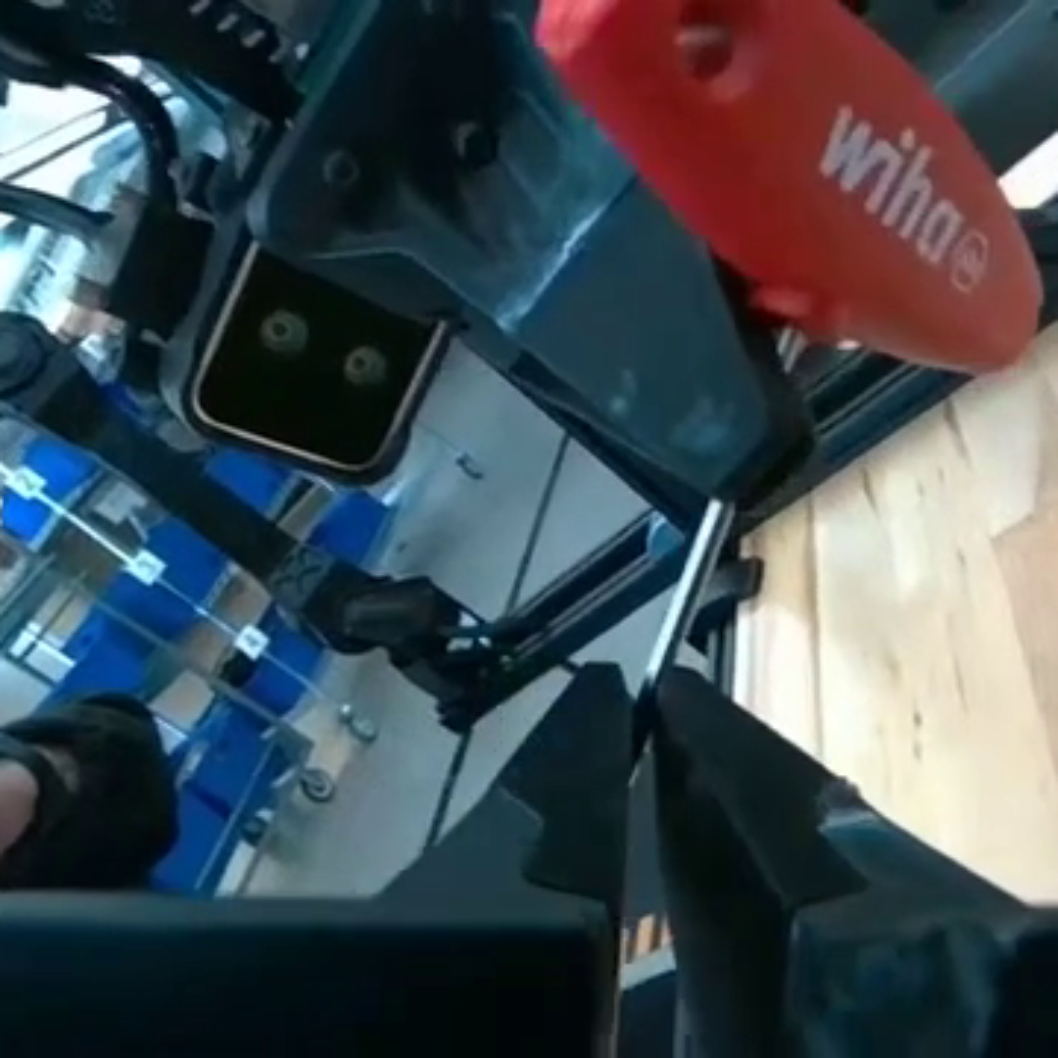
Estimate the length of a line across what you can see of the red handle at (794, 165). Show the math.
Actual span ≈ 2.5 cm
Opposite edges: (707, 243), (909, 63)
Span in the image = sqrt((909 - 707)^2 + (243 - 63)^2) = 271 px
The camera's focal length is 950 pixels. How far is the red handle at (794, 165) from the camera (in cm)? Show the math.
Depth = focal length * actual span / span in the image = 950 * 2.5 / 271 = 8.8 cm
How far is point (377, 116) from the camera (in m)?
0.121
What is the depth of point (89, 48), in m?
0.130
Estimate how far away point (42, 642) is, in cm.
322.7
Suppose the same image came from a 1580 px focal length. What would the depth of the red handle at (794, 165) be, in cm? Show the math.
Depth = focal length * actual span / span in the image = 1580 * 2.5 / 271 = 14.6 cm
